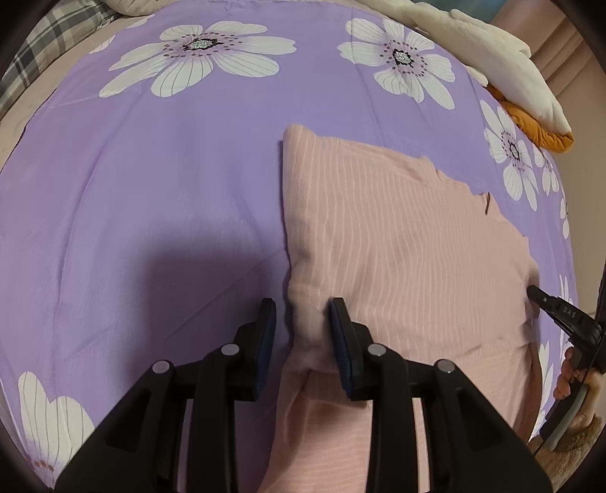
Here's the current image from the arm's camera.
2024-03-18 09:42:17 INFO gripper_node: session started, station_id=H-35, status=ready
- How far is the point at [122, 190] to the purple flowered bedspread at [170, 190] (m)? Leave out the unit.
= 0.036
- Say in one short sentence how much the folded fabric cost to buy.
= The photo can't show what the fabric cost, so I can't tell.
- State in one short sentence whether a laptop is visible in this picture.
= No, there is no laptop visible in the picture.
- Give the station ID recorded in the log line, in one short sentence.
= The station ID is H-35.
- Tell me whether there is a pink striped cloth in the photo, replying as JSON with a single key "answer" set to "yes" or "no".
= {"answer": "yes"}
- how far between the point at [304, 408] and the point at [308, 82]
(Unit: m) Leave out the unit.
= 0.273
